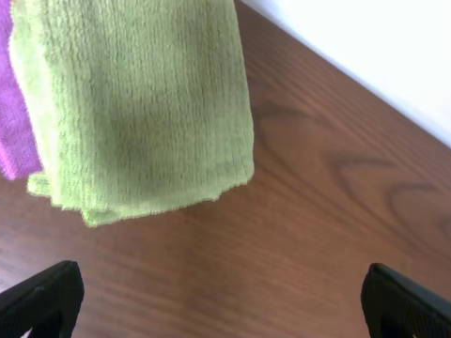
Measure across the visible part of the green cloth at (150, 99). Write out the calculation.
Real size ≈ 13.7 cm
Edges: (30, 116), (247, 87)
Size in the image = √((247 - 30)² + (116 - 87)²) = 219 px
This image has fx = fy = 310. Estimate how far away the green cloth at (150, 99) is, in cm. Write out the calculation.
Distance = focal length · real size / size in the image = 310 · 13.7 / 219 = 19.4 cm
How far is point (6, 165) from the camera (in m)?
0.180
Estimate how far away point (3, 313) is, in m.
0.063
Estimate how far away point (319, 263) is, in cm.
32.0
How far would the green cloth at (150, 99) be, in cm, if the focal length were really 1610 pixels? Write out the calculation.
Distance = focal length · real size / size in the image = 1610 · 13.7 / 219 = 100.7 cm
